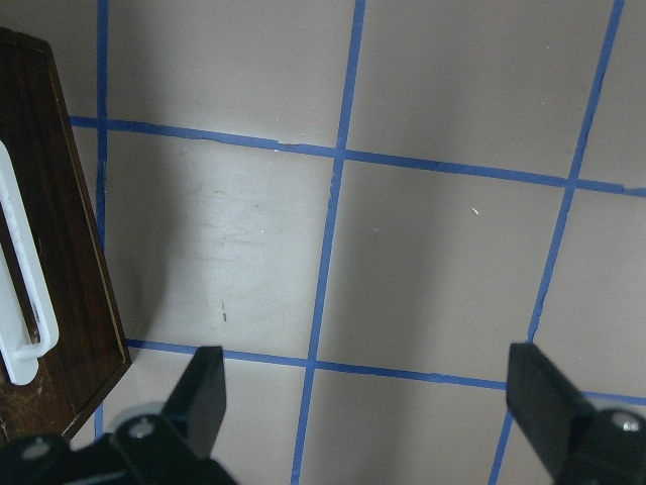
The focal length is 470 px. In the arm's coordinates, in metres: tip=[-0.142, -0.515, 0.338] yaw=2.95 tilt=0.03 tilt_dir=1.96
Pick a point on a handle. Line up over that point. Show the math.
Handle: at (21, 354)
Spot straight below the gripper: (344, 203)
Offset right in the image ≈ -0.238 m
Offset up in the image ≈ -0.079 m
Image right, in the arm's axes = (cos(yaw), sin(yaw)) = (cos(2.95), sin(2.95)) = (-0.982, 0.190)
Image up, in the arm's axes = (-sin(yaw), cos(yaw)) = (-0.190, -0.982)
Move = offset right × image right + offset up × image up = -0.238 × (-0.982, 0.190) + (-0.079) × (-0.190, -0.982) = (0.249, 0.032) m
New position = tip + move = (-0.142, -0.515) + (0.249, 0.032) = (0.107, -0.483) m
Length of the move = √(0.249² + 0.032²) = 0.251 m
Lined up before moving (within 0.02 m)? 0.251 ≥ 0.02, so no
